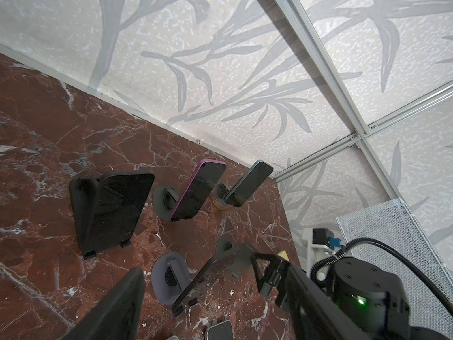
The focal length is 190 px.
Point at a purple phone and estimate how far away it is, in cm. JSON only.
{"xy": [209, 170], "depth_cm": 35.9}
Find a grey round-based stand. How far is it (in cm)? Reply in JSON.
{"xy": [170, 276], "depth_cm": 37.5}
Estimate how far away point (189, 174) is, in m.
0.531
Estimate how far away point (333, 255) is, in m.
0.318
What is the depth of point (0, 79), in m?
0.322
